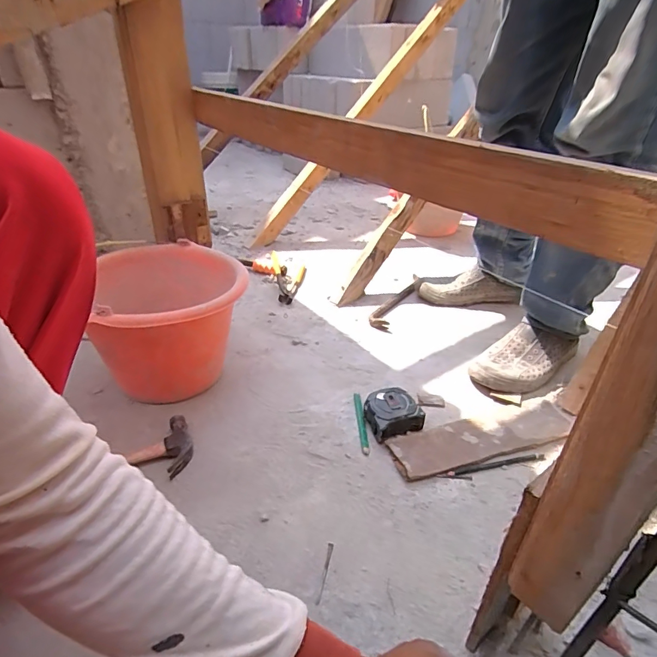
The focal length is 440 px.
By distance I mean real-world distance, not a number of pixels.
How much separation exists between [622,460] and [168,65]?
81.6cm

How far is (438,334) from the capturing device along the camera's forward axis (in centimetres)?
93.9

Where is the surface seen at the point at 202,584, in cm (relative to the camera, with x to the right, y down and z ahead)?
(-8.4, 17.1, 29.0)

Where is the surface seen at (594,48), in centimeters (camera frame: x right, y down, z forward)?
(33.5, -35.4, 55.0)

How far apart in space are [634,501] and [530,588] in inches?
5.27

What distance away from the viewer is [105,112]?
953 millimetres

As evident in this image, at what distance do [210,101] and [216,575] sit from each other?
723 millimetres

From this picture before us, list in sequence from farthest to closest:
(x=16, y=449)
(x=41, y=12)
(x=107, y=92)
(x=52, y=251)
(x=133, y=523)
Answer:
1. (x=107, y=92)
2. (x=41, y=12)
3. (x=52, y=251)
4. (x=133, y=523)
5. (x=16, y=449)

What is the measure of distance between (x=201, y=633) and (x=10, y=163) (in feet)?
1.108

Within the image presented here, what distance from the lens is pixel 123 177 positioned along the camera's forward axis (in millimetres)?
1021

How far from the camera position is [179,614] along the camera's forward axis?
280 mm

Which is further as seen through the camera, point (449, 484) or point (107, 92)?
point (107, 92)

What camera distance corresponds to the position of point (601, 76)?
21.75 inches

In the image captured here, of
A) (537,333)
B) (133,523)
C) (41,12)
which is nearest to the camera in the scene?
(133,523)

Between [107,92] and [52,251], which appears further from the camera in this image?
[107,92]

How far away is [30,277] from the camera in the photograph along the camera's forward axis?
317 millimetres

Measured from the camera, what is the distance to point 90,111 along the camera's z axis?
37.29 inches

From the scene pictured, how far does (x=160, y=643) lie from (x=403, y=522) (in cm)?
35.8

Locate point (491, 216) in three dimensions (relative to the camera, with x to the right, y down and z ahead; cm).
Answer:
(14.3, -9.8, 38.1)

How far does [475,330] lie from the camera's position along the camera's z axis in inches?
37.61

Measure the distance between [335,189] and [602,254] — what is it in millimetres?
1627

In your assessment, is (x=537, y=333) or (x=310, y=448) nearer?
(x=310, y=448)

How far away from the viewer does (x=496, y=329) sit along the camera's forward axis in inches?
37.36
